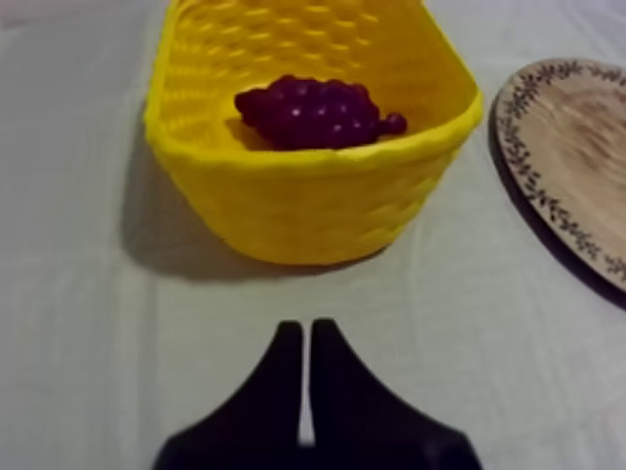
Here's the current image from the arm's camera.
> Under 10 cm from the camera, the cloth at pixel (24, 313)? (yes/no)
No
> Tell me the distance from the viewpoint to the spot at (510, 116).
About 40.4 cm
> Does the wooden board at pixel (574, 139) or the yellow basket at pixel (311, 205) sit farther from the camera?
The wooden board
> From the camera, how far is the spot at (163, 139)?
About 23.5 cm
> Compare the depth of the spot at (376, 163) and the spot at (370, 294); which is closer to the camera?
The spot at (376, 163)
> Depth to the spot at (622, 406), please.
About 25.6 cm
